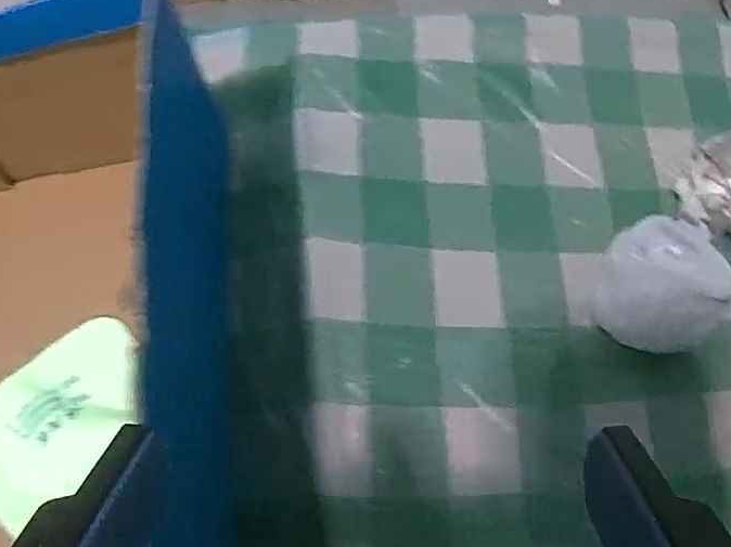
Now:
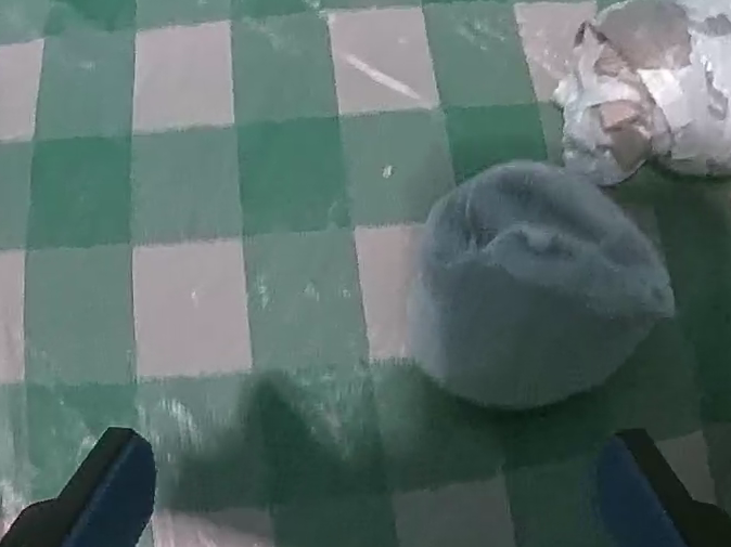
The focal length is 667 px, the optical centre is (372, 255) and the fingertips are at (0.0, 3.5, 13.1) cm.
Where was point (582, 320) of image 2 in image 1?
[697, 298]
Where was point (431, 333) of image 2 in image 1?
[612, 305]
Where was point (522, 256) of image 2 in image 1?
[668, 259]
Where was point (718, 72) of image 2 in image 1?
out of view
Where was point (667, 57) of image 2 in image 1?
out of view
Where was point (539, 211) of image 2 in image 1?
[675, 239]
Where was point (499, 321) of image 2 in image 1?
[652, 296]
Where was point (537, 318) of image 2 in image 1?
[674, 295]
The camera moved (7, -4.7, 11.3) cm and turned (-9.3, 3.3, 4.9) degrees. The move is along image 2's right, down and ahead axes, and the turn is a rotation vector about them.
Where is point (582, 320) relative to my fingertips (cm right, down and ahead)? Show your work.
Same point in image 1: (697, 298)
Lens distortion: large, but it has little effect on this depth
Without the rotation = (697, 298) rotated by (9.3, -3.3, -4.9) degrees = (650, 164)
Disparity in y = 164 - 320 = -156 px
Pixels from centre = 164 - 255 = -91 px
Depth = (focal length * move down - pixels from centre * move ahead) / disparity = (667 * (-4.7) - (-91) * 11.3) / (-156) = (-3134.9 - (-1028.3)) / (-156) = -2106.6 / (-156) = 13.5 cm
Right of the camera ≈ 4.4 cm
Down from the camera ≈ 1.4 cm
From the fingertips = (right, down, depth) - fingertips = (4.4, 1.4, 13.5) - (0.0, 3.5, 13.1) = (4.4, -2.1, 0.4) cm
Would the fingertips close on that exact spot? no
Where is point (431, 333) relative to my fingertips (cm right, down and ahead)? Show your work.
Same point in image 1: (612, 305)
Lens distortion: small
Without the rotation = (612, 305) rotated by (9.3, -3.3, -4.9) degrees = (569, 178)
Disparity in y = 178 - 333 = -155 px
Pixels from centre = 178 - 255 = -77 px
Depth = (focal length * move down - pixels from centre * move ahead) / disparity = (667 * (-4.7) - (-77) * 11.3) / (-155) = (-3134.9 - (-870.1)) / (-155) = -2264.8 / (-155) = 14.6 cm
Right of the camera = (x - centre x) * depth / focal length = (431 - 372) * 14.6 / 667 = 1.3 cm
Down from the camera = (y - centre y) * depth / focal length = (333 - 255) * 14.6 / 667 = 1.7 cm
From the fingertips = (right, down, depth) - fingertips = (1.3, 1.7, 14.6) - (0.0, 3.5, 13.1) = (1.3, -1.8, 1.5) cm
Would the fingertips close on that exact spot? no
